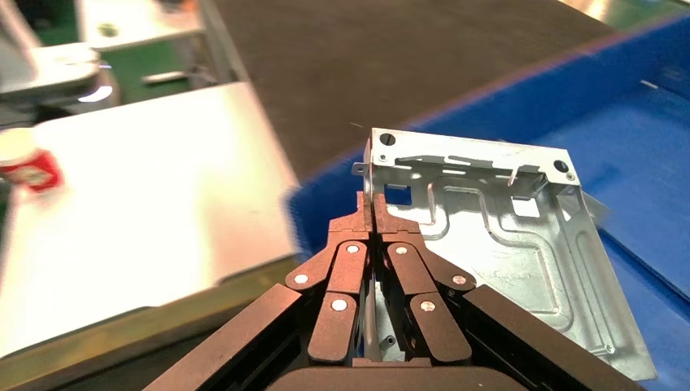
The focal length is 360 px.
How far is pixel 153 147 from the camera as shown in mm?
800

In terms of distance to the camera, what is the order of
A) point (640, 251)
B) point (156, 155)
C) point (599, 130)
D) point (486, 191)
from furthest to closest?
point (156, 155) > point (599, 130) > point (640, 251) > point (486, 191)

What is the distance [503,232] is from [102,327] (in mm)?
533

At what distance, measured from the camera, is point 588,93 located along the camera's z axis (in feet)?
1.334

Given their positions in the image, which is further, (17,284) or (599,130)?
(17,284)

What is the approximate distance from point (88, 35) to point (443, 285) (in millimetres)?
1488

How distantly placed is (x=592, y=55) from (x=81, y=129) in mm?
1007

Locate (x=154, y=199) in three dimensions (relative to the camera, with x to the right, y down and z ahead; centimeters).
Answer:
(-38.8, 0.0, 71.0)

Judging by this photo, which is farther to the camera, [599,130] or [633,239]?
[599,130]

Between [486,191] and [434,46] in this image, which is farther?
[434,46]

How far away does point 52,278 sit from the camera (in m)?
0.596

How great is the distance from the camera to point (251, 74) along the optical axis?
54.3cm

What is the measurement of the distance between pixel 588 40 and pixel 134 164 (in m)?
0.928

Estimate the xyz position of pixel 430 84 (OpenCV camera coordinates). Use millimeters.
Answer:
(124, -172, 531)

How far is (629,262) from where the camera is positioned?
1.019ft

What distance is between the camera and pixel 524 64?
0.571m

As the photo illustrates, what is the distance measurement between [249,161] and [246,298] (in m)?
0.352

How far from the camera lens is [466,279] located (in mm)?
101

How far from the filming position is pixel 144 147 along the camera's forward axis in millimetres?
800

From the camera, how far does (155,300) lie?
573mm

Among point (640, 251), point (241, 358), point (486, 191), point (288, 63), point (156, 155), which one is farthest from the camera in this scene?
point (156, 155)

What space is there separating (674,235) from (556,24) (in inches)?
19.91

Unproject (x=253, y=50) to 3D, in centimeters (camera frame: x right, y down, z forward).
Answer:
(-15.6, -24.7, 58.8)
